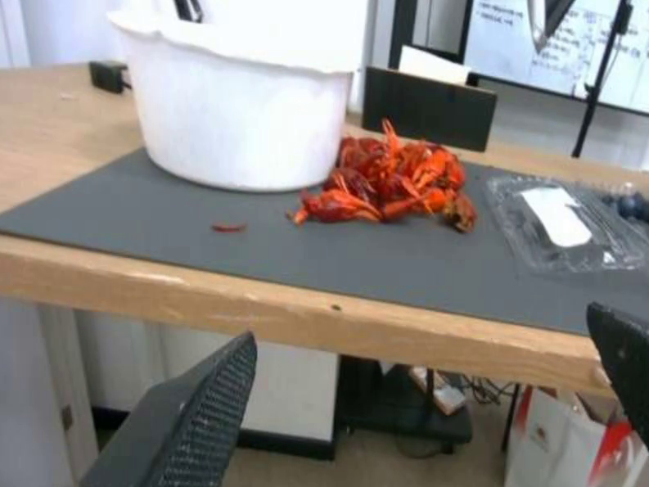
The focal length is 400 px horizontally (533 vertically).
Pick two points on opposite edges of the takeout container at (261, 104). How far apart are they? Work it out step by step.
True size ~ 18.2 cm
Edge pixels: (135, 97), (345, 109)
Size in pixels = sqrt((345 - 135)**2 + (109 - 97)**2) = 210 px
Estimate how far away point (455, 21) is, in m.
2.452
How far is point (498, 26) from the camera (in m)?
2.335
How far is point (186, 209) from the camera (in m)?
0.304
